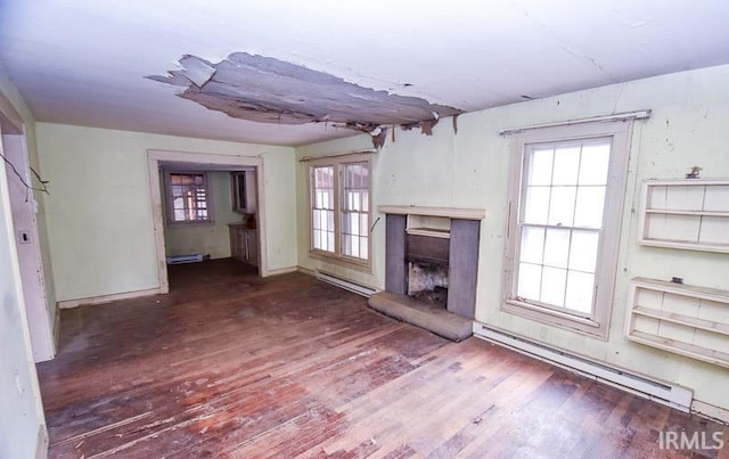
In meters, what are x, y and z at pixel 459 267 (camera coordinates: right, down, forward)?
(1.08, 0.43, 3.70)

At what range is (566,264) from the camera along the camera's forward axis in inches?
117

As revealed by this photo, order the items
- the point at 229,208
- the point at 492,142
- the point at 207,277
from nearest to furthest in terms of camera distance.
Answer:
the point at 492,142 < the point at 207,277 < the point at 229,208

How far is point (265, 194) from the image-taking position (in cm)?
597

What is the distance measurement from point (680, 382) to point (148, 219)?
6.21m

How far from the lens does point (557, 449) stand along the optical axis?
1994 mm

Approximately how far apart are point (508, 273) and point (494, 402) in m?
1.30

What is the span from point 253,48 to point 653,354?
3535mm

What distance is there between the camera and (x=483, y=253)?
3508 millimetres

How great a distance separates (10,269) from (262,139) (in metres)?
3.83

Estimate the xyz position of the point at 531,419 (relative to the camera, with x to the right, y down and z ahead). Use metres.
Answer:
(1.15, 1.31, 2.25)

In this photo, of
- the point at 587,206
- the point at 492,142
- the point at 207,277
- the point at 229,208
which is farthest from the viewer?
the point at 229,208

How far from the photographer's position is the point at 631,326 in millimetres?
2488

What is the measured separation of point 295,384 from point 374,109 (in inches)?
105

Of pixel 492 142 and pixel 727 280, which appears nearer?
pixel 727 280

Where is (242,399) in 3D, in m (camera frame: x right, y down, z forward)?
(-0.92, 1.28, 2.46)

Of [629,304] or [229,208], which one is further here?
[229,208]

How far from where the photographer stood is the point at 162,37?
69.2 inches

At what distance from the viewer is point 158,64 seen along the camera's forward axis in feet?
7.04

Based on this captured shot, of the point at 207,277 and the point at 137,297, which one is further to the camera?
the point at 207,277

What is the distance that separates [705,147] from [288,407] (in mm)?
3405

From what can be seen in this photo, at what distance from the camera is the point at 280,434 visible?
2098 mm

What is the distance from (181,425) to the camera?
7.12ft
